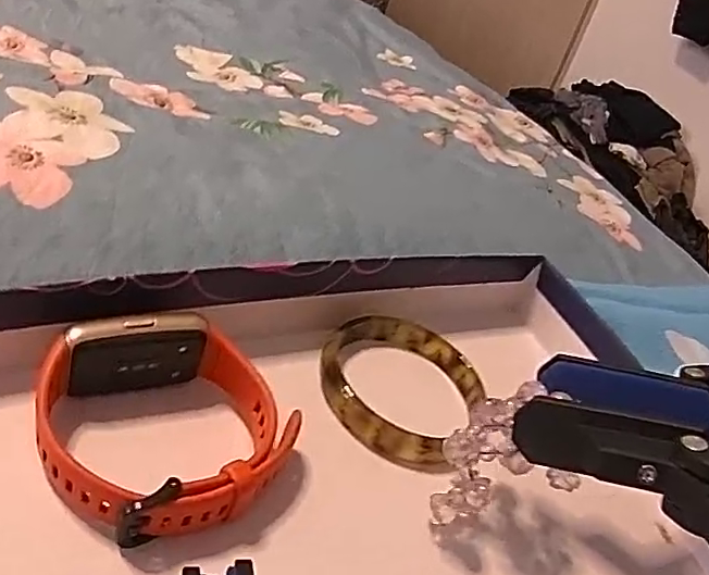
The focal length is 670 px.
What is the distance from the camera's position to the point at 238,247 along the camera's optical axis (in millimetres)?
405

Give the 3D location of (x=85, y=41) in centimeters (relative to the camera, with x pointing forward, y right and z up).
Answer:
(64.9, -27.2, 27.6)

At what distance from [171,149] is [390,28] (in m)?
0.76

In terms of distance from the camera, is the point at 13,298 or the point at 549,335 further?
the point at 549,335

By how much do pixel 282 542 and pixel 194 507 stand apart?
30mm

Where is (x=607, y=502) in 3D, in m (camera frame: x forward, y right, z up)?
(0.232, 0.099, -0.075)

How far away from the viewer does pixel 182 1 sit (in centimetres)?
89.9

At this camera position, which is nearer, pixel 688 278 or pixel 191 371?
pixel 191 371

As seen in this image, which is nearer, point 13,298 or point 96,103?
point 13,298

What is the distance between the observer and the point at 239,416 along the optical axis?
0.20 meters

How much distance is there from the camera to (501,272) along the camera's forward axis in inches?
11.16

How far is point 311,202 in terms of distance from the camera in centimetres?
46.1

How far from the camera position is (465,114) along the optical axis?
2.766 feet

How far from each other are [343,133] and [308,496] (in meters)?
0.50

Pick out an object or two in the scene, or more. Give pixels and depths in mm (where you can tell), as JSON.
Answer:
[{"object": "blue floral duvet", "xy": [9, 72], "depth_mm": 456}, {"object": "orange smartwatch", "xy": [161, 430], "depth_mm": 181}, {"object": "tortoiseshell bangle", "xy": [406, 409]}, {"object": "clear crystal bead bracelet", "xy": [468, 476]}]

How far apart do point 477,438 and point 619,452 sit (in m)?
0.05

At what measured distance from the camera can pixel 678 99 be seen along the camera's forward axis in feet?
5.34

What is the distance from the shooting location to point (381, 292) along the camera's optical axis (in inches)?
9.68
